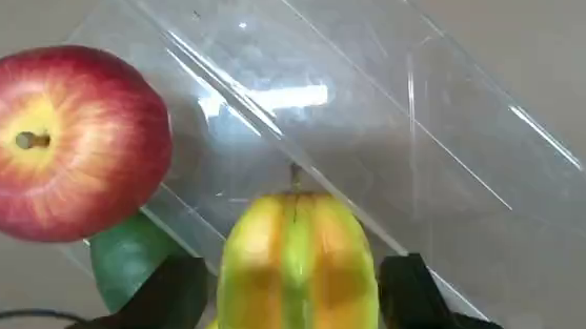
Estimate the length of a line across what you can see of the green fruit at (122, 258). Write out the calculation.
Physical span ~ 4.5 cm
Opposite edges: (95, 281), (160, 228)
Apparent span = sqrt((160 - 95)**2 + (281 - 228)**2) = 84 px
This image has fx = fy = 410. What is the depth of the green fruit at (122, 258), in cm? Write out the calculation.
Depth = focal length * physical span / apparent span = 410 * 4.5 / 84 = 22.0 cm
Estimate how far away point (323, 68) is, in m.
0.304
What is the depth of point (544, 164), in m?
0.314
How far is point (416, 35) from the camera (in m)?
0.306
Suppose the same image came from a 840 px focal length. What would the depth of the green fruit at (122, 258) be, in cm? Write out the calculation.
Depth = focal length * physical span / apparent span = 840 * 4.5 / 84 = 45.0 cm
